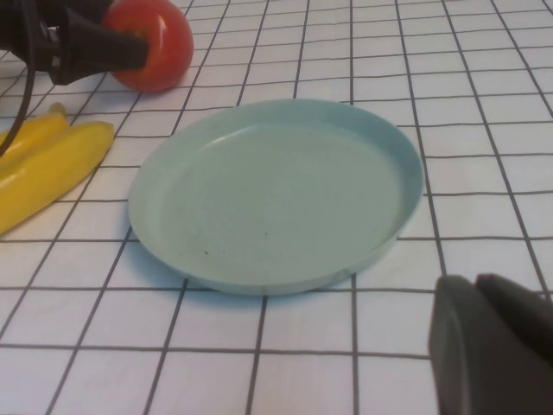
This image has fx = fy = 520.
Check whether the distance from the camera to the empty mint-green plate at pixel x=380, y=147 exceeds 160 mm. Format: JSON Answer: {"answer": true}
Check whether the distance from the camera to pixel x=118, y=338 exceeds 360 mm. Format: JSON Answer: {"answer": false}
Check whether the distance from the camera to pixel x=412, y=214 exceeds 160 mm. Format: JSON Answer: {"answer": true}
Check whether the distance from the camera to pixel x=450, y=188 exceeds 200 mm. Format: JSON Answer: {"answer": true}
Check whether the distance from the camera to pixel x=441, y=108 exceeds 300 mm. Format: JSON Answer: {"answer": true}
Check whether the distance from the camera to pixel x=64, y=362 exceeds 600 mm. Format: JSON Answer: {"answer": false}
